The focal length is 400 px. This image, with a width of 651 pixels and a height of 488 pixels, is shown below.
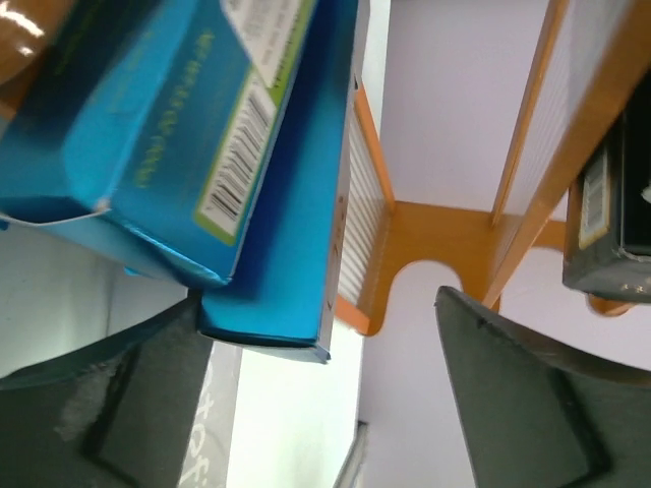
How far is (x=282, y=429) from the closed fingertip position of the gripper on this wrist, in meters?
0.246

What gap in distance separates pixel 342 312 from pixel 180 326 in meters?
0.291

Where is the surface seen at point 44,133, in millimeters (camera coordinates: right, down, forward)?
(-59, -24, 82)

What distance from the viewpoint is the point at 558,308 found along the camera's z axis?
57.2 centimetres

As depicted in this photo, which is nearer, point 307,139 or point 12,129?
point 12,129

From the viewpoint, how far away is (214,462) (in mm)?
183

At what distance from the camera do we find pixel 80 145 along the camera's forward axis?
3.07 inches

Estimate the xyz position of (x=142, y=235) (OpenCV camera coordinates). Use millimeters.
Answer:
(-39, -2, 83)

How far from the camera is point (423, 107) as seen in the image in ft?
1.728

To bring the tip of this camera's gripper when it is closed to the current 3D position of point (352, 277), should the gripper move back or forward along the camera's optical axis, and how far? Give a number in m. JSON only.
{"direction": "forward", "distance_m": 0.287}

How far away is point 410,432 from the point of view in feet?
2.392

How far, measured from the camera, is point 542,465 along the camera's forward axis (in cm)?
7.6

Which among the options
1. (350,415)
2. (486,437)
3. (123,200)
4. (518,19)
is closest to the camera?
(123,200)

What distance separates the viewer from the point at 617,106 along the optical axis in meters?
0.102

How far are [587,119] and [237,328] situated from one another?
120mm

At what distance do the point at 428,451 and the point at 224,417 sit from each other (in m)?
0.662

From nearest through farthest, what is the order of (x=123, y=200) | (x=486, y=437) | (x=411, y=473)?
(x=123, y=200) < (x=486, y=437) < (x=411, y=473)

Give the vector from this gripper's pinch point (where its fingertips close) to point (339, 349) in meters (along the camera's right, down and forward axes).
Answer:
(0.014, 0.105, 0.329)

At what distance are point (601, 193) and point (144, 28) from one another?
0.133m

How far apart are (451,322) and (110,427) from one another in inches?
3.90

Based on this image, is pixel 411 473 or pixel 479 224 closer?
pixel 479 224

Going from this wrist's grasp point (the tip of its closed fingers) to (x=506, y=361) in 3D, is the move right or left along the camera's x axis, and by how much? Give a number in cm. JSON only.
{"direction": "right", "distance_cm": 4.2}

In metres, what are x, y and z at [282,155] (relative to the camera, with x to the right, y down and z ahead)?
(-0.016, -0.032, 0.138)

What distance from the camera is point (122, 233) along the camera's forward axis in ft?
0.266

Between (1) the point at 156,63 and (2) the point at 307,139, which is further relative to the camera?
(2) the point at 307,139

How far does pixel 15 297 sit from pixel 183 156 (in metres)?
0.080

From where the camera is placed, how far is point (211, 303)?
5.09 inches
